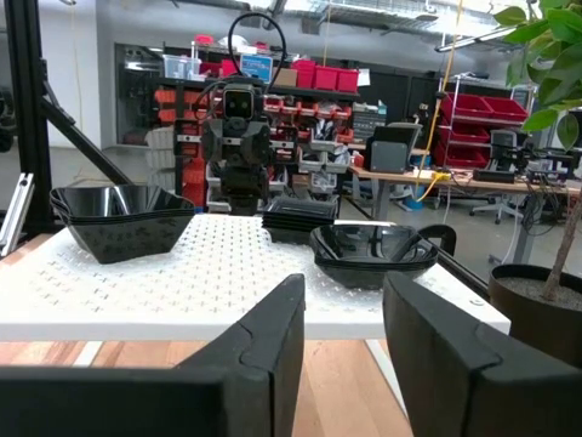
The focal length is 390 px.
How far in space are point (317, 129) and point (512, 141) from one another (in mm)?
1690

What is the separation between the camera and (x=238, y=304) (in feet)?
0.766

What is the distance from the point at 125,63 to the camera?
14.251 feet

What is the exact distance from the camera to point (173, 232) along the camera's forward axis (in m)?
0.295

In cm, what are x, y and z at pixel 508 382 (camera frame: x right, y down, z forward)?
(2.9, 2.2, 5.1)

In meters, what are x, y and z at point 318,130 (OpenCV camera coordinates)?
(0.148, -0.472, 2.119)

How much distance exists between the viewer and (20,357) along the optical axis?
376mm

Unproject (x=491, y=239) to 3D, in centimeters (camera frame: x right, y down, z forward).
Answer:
(171.0, 18.1, 329.4)

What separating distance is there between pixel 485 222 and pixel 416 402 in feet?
13.830

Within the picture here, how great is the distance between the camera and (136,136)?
452.1 centimetres

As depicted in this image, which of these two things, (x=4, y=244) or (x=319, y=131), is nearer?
(x=4, y=244)

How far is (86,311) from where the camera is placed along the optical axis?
211mm

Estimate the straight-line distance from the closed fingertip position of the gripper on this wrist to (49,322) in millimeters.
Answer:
165

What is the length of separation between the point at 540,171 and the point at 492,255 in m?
0.689

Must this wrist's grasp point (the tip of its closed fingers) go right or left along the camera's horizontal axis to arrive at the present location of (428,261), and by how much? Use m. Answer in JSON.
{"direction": "right", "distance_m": 0.077}

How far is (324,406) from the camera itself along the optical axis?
0.351 m

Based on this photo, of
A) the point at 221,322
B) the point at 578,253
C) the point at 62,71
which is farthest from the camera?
the point at 62,71

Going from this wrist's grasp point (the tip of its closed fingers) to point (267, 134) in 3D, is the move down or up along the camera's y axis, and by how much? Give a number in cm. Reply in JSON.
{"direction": "up", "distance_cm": 14.6}

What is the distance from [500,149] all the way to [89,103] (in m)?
4.148

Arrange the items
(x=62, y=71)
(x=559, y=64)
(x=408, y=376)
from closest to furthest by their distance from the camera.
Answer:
1. (x=408, y=376)
2. (x=559, y=64)
3. (x=62, y=71)

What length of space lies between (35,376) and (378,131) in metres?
2.334

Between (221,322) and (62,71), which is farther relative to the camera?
(62,71)

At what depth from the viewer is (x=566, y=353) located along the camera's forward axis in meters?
0.372

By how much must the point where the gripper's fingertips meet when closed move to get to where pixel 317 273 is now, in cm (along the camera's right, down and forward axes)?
(0.6, 2.2, 18.0)

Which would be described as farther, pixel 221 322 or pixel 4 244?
pixel 4 244

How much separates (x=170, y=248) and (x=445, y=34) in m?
4.661

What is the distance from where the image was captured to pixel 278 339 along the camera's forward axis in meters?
0.068
